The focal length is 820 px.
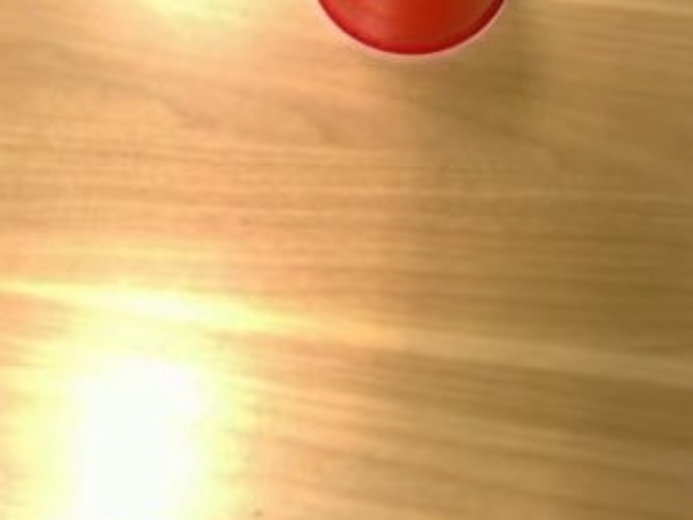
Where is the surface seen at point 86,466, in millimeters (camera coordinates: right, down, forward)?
(-113, 90, 357)

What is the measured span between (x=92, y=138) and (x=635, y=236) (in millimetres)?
247

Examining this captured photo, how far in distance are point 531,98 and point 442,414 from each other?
146 mm

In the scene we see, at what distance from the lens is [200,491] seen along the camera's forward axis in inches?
14.05

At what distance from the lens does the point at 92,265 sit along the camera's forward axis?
36.1 cm

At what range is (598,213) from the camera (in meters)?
0.36

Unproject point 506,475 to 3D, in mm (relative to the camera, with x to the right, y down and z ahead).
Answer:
(68, 92, 358)

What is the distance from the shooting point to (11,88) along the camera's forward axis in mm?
364

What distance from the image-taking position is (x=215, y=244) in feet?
1.19

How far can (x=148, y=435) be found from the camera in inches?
14.08

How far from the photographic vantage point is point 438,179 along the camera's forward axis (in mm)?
363

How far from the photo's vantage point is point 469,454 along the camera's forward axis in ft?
1.18

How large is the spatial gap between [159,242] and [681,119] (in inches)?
9.46

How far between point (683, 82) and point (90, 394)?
0.30 meters

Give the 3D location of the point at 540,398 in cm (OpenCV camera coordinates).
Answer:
(8.3, 5.9, 35.9)

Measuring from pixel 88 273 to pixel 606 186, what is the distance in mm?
234

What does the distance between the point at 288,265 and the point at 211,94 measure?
85mm

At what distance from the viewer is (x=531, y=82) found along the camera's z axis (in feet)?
1.20
